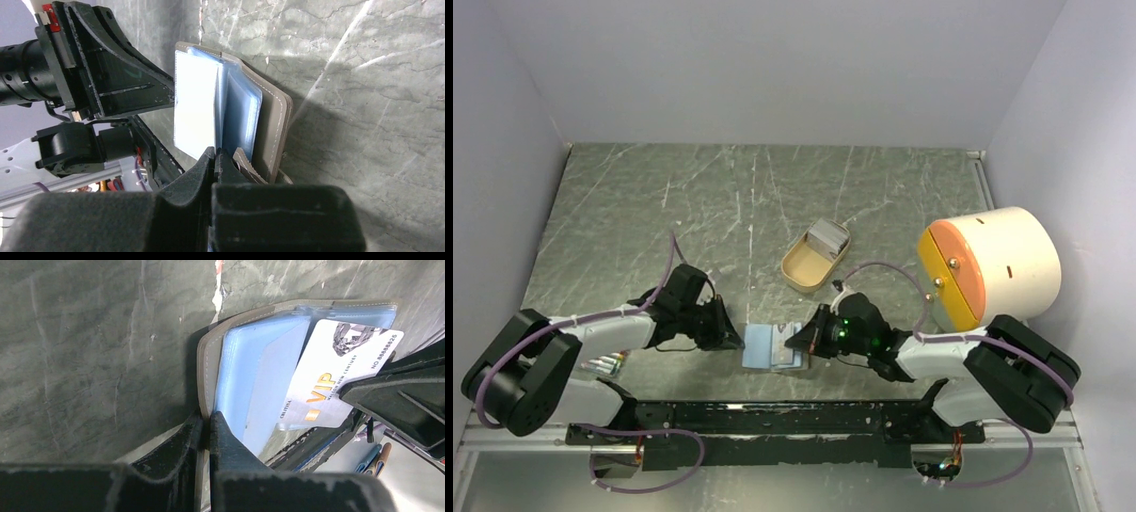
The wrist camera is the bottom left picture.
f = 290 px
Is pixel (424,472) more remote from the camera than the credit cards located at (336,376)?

yes

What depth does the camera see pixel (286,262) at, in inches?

5.4 in

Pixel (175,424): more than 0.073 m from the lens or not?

yes

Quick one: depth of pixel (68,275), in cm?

7.9 cm

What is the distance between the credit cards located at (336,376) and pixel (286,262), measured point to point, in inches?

3.2 in

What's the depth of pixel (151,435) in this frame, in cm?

13.9 cm

